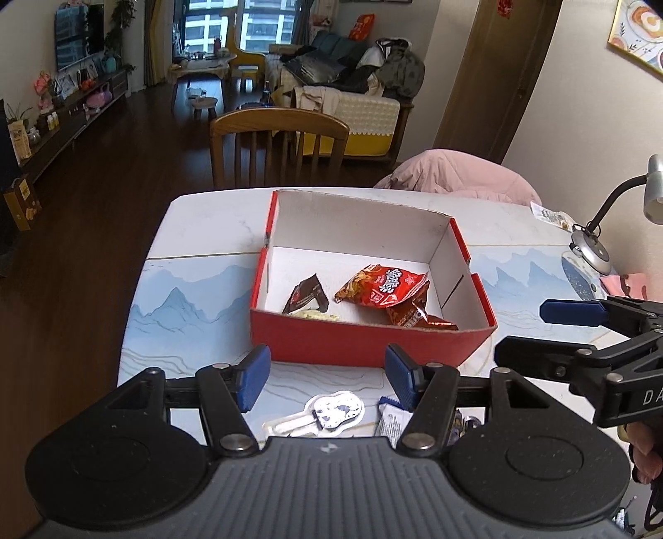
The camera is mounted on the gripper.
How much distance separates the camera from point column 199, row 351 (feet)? 1.2 ft
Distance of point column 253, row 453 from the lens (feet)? 0.2 ft
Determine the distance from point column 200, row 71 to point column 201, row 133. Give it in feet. 2.9 ft
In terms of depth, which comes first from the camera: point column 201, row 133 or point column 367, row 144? point column 367, row 144
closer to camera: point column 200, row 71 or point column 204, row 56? point column 200, row 71
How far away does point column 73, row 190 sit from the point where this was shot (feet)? 5.4 ft
